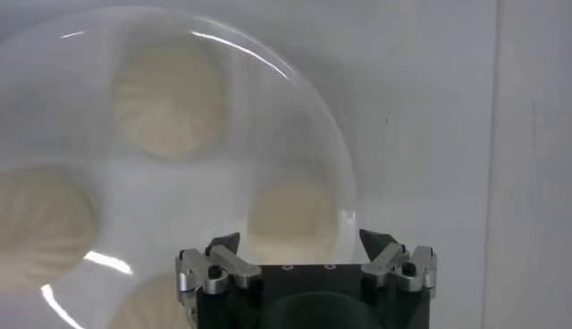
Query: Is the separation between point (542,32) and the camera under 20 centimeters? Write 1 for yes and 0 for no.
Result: 0
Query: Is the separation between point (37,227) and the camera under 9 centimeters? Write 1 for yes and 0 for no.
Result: 0
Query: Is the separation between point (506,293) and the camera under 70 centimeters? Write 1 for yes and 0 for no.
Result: 1
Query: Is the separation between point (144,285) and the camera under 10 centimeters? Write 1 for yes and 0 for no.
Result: 0
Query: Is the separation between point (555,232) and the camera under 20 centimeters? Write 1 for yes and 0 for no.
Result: 0
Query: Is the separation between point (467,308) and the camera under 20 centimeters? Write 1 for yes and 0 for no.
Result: 0
